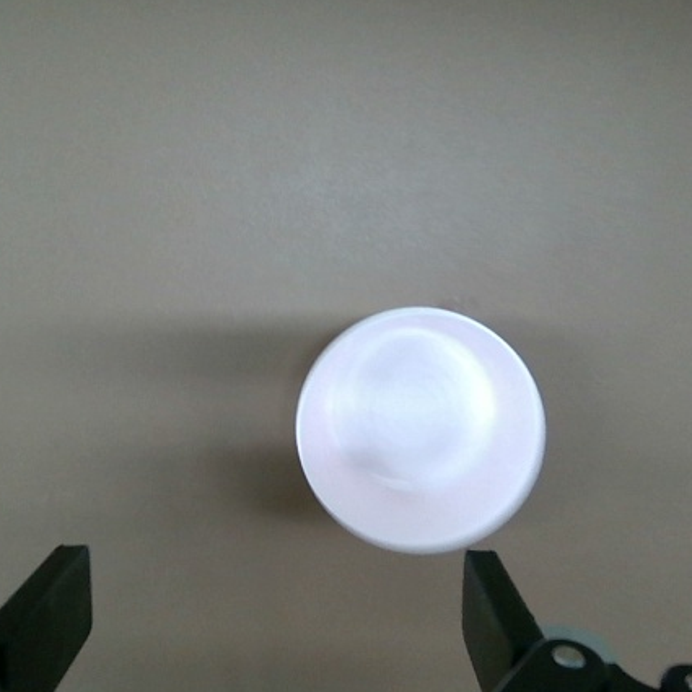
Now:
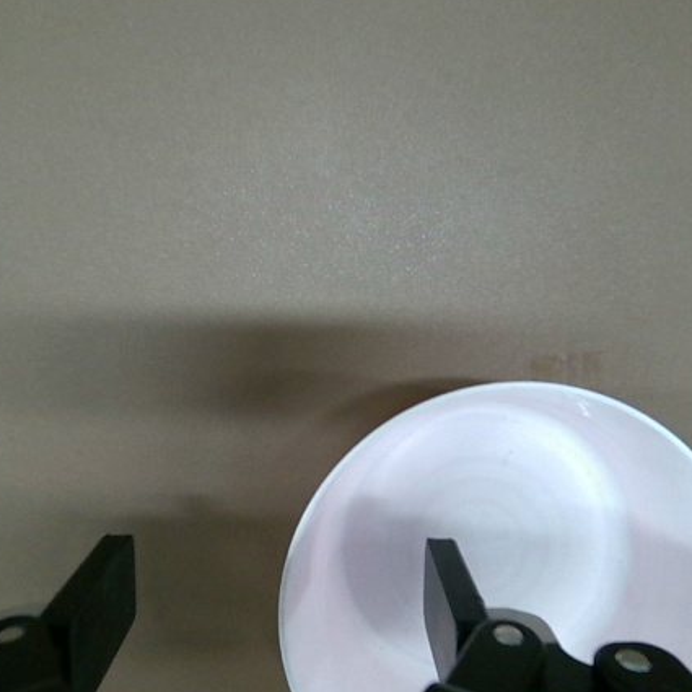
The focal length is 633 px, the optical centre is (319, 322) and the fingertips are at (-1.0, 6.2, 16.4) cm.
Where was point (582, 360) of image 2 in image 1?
[468, 302]
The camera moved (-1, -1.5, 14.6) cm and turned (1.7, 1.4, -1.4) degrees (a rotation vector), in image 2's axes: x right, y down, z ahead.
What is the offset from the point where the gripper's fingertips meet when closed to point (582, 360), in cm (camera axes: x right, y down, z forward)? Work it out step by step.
Same point in image 1: (468, 302)
Lens distortion: small
Without the rotation = (468, 302) rotated by (-1.7, -1.4, 1.4) degrees = (452, 324)
Shift in x = 452 - 582 = -130 px
Pixels from centre = 452 - 319 = 133 px
Depth = (focal length × move right - pixels from centre × move ahead) / shift = (633 × (-1) - 133 × 14.6) / (-130) = (-633 - 1941.8) / (-130) = -2574.8 / (-130) = 19.8 cm
Right of the camera = (x - centre x) × depth / focal length = (582 - 319) × 19.8 / 633 = 8.2 cm
Down from the camera = (y - centre y) × depth / focal length = (360 - 322) × 19.8 / 633 = 1.2 cm
Offset = (right, down, depth) - fingertips = (8.2, 1.2, 19.8) - (-1.0, 6.2, 16.4) = (9.2, -5.0, 3.4) cm
Is that point where the fingertips would close? no
